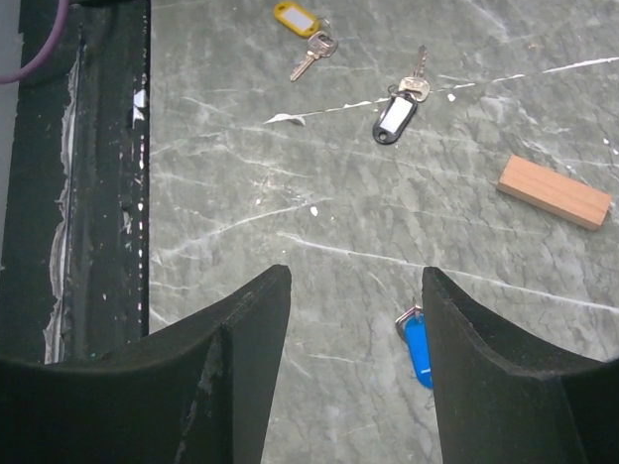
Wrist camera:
- Imagine showing someone this image flipped left-to-right; which object would they see farther right, the yellow-tagged key @ <299, 20> or the black-tagged key @ <401, 107>?
- the yellow-tagged key
- In a swap of the yellow-tagged key @ <299, 20> and the black-tagged key @ <401, 107>, is the black-tagged key @ <401, 107>'s trip across the image toward the left or right?
- left
- Would a line sliding down from the top of the photo reach the yellow-tagged key @ <299, 20> before the black-tagged key @ <401, 107>?
- yes
